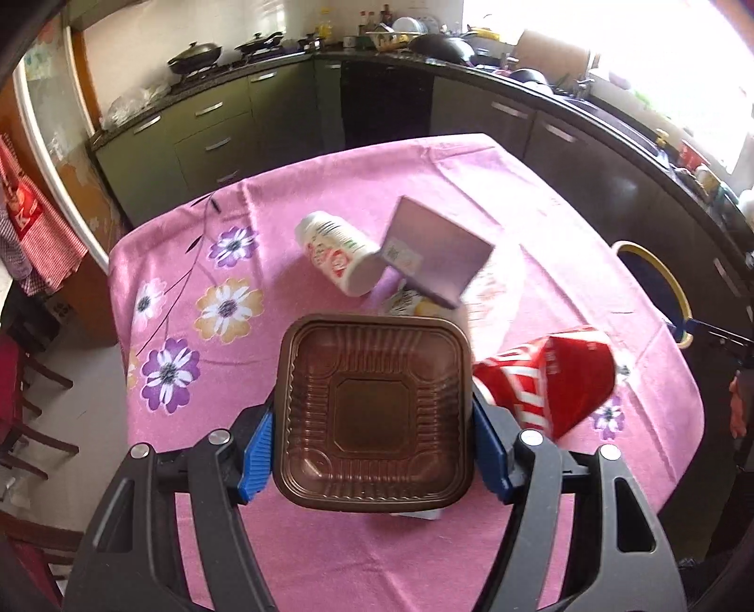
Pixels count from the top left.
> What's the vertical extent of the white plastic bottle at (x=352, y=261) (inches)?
around 1.8 in
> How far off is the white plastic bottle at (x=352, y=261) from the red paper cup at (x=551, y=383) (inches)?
around 6.4 in
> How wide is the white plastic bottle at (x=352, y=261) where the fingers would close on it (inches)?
around 1.8 in
